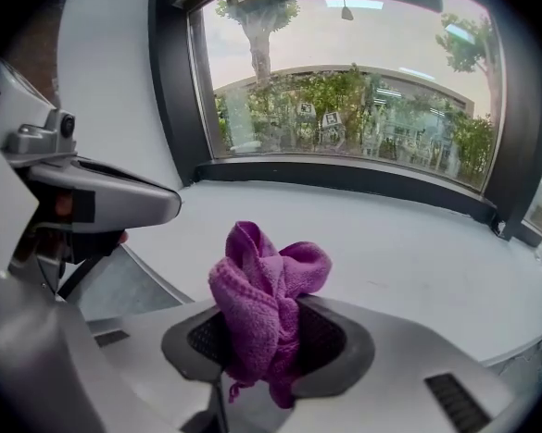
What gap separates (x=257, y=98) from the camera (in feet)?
1.089

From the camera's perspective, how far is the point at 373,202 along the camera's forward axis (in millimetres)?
225

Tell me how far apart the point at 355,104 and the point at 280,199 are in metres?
0.284

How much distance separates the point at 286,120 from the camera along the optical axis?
1.094 feet

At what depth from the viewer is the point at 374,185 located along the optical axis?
0.236m

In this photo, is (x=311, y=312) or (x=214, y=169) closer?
(x=311, y=312)

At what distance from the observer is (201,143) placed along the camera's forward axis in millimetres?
397

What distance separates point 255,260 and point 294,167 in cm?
25.0

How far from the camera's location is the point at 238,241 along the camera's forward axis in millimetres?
98

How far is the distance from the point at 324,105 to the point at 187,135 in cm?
37.7

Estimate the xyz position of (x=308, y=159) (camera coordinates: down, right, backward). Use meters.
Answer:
(-0.127, 0.084, -0.294)

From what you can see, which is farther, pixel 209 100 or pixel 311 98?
pixel 209 100

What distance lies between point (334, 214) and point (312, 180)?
107 mm

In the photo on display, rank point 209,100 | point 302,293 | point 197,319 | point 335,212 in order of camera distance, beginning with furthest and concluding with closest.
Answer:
1. point 209,100
2. point 335,212
3. point 302,293
4. point 197,319

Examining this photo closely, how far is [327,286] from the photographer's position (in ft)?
0.406

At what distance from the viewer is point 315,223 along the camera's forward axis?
200mm

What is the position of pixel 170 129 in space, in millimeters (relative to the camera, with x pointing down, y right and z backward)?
(-238, -272, -298)
